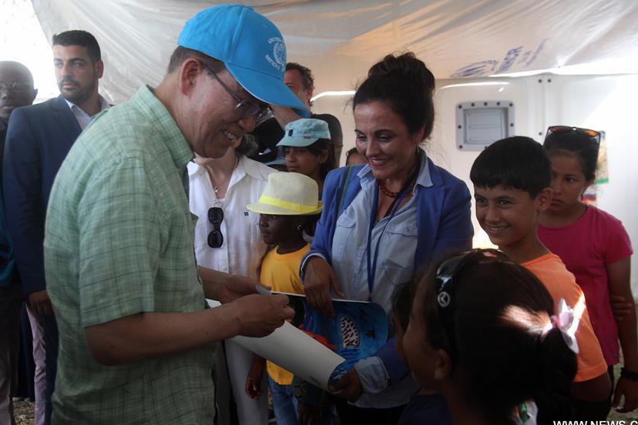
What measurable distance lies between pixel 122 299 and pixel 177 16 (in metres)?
3.68

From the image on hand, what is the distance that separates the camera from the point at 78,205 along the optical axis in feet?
3.85

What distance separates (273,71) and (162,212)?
0.45 m

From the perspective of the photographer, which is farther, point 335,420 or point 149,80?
point 149,80

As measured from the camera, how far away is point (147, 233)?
1129mm

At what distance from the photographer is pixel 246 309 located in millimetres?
1290

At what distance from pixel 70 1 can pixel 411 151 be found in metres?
3.41

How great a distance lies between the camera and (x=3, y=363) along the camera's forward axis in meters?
3.08

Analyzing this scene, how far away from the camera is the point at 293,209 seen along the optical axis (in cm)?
253

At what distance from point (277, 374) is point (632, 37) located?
4.28 meters

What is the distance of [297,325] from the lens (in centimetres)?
201

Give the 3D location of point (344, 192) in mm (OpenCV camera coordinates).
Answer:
(97, -79, 2066)

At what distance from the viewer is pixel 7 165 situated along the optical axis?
2.78m

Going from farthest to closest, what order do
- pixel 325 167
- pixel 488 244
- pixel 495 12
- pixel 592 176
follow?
pixel 488 244 > pixel 495 12 > pixel 325 167 > pixel 592 176

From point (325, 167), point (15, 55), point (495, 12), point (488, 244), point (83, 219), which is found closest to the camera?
point (83, 219)

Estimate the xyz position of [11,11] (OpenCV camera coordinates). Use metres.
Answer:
(-5.10, -3.34, 8.96)

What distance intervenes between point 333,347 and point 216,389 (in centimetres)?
122

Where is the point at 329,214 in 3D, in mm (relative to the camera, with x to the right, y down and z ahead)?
(40, 7, 2072)

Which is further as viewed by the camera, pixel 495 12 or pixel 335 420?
pixel 495 12

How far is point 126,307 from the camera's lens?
43.4 inches

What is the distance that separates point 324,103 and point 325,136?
105 inches

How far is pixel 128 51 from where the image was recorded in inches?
176

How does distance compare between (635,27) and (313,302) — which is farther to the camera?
(635,27)
